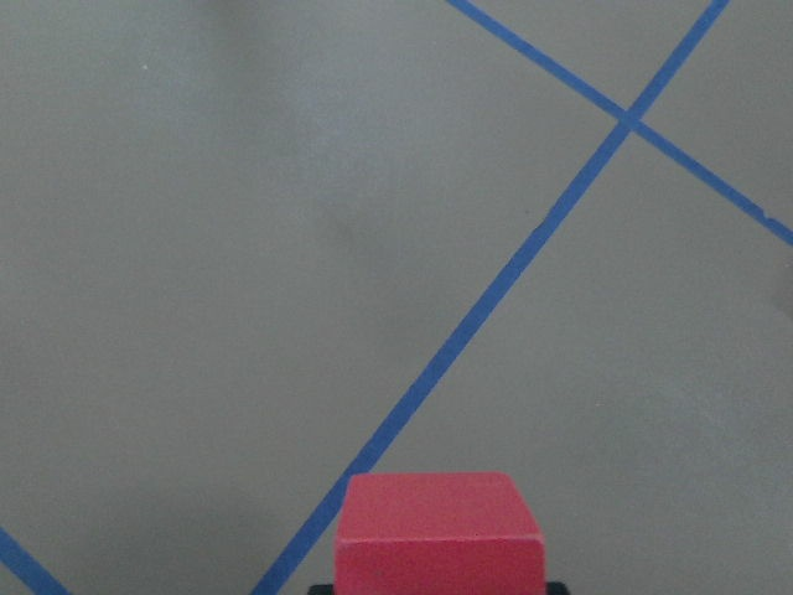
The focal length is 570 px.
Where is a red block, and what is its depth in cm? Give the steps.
Location: (419, 533)
Edges: (337, 533), (540, 533)
Size in pixels = 540 - 337 = 203 px
Real size: about 4.5 cm
Depth = focal length * real size / size in pixels = 570 * 4.5 / 203 = 12.6 cm
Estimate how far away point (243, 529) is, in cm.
27.9
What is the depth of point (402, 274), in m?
0.325
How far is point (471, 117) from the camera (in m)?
0.358
